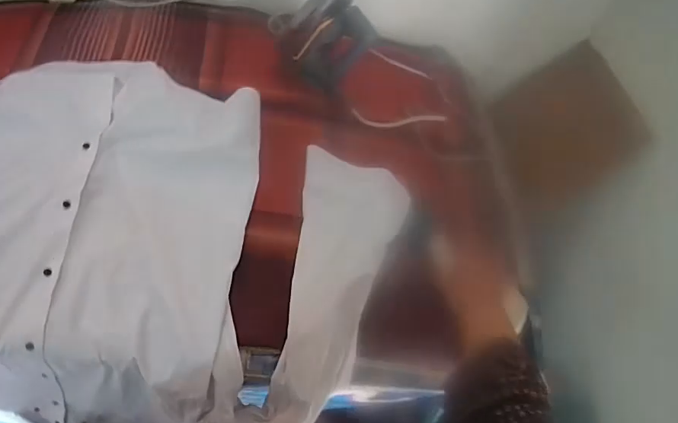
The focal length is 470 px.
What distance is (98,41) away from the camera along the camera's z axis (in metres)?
0.660

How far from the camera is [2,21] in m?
0.625

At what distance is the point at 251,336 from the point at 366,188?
9.84 inches

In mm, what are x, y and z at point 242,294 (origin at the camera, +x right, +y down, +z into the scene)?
(-110, 94, 517)

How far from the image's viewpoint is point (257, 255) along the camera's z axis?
544mm

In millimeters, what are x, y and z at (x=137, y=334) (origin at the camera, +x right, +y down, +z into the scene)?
(-208, 127, 443)

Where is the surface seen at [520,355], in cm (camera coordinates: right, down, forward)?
(18.7, 12.5, 42.7)

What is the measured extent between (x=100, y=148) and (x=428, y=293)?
1.591 ft

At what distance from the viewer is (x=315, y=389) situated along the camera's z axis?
48.2 centimetres

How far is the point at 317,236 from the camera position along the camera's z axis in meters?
0.571

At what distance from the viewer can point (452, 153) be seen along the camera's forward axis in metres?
0.778

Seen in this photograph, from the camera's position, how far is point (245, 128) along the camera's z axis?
608 millimetres

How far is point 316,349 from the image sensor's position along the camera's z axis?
497 mm

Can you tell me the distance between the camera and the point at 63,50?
24.75 inches

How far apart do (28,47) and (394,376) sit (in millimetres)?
737
